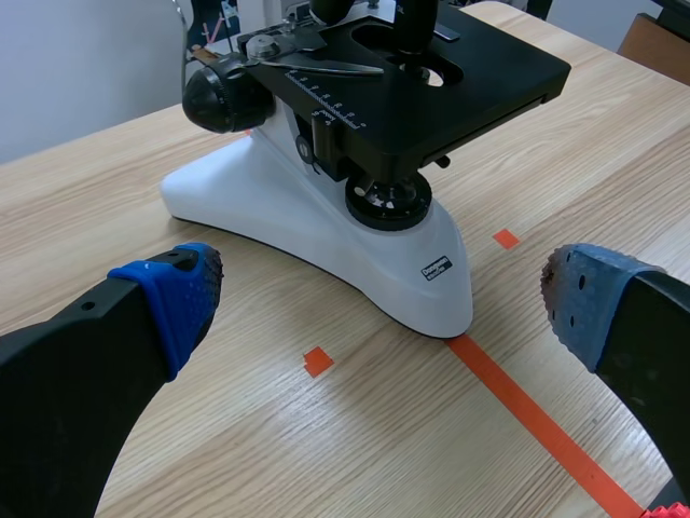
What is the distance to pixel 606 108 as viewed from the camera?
0.548 meters

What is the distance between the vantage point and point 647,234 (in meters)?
0.411

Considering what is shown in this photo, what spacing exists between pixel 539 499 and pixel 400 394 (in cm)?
10.9

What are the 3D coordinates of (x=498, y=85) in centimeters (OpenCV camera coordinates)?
(8.1, -9.8, 22.7)

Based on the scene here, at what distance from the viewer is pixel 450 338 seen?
33.8cm

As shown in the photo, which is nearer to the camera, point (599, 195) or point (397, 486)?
point (397, 486)

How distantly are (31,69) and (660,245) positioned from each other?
1369 mm

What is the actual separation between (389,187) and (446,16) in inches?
4.55

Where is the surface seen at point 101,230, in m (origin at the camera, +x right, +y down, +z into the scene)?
(-0.236, -0.035, 0.403)

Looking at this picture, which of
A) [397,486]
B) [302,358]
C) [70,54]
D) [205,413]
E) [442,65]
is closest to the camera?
[442,65]

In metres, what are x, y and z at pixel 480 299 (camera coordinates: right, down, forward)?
(0.112, 0.028, 0.362)

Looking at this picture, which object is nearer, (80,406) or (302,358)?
(80,406)

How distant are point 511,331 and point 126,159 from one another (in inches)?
17.13

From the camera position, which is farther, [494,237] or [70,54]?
[70,54]

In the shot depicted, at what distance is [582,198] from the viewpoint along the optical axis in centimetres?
44.1

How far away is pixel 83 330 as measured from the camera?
7.2 centimetres

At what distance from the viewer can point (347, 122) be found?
0.209 meters

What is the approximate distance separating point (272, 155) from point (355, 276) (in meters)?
0.124

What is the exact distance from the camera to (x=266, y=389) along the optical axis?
0.310m

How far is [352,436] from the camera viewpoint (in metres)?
0.290

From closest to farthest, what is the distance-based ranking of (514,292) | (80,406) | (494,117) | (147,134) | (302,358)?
(80,406)
(494,117)
(302,358)
(514,292)
(147,134)

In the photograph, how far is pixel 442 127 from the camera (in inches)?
8.13

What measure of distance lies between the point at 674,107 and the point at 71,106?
4.526ft
